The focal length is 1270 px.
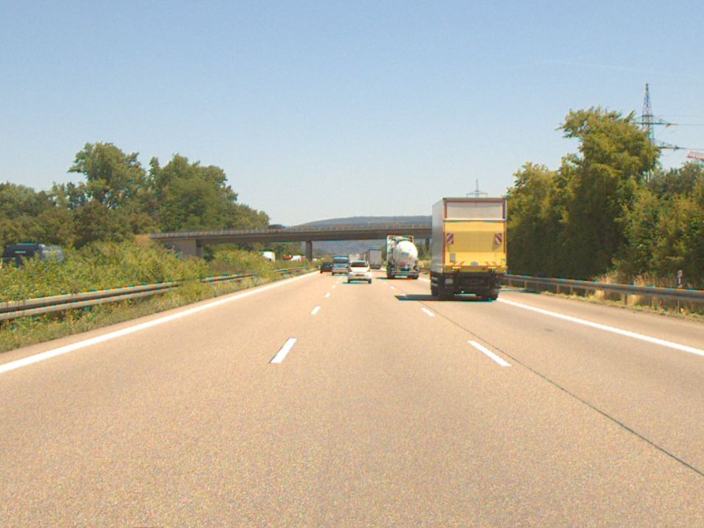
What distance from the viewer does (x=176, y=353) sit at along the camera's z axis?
20.6m

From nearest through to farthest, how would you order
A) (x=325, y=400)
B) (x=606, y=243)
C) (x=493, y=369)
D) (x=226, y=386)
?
(x=325, y=400) → (x=226, y=386) → (x=493, y=369) → (x=606, y=243)

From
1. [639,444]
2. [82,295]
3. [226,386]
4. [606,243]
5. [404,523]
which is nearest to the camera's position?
[404,523]

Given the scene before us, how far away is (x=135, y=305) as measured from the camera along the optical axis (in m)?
36.5

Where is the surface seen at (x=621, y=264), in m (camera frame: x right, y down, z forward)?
(12.95, 0.03, 60.77)

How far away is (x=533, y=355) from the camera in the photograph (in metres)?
20.5

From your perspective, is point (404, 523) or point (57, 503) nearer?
point (404, 523)

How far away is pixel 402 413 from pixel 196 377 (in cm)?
446

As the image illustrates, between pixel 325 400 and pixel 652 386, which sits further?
pixel 652 386

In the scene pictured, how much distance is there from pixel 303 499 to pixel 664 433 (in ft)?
14.7

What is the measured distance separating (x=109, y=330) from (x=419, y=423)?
15.5 meters

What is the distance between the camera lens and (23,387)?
1519 centimetres

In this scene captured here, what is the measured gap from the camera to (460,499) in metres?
8.35

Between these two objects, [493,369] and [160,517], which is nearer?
[160,517]

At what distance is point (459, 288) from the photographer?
5205cm

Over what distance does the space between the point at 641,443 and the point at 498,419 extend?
190 centimetres

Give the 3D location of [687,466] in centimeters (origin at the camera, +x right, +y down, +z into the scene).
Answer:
(254, 146, 961)

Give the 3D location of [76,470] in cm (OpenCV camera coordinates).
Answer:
(-199, 142, 927)

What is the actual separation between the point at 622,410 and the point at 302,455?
4529 mm

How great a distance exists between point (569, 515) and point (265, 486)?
7.06 feet

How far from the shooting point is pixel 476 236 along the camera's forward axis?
4981 centimetres

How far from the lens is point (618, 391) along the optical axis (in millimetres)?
15194

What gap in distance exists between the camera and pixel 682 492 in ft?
27.8
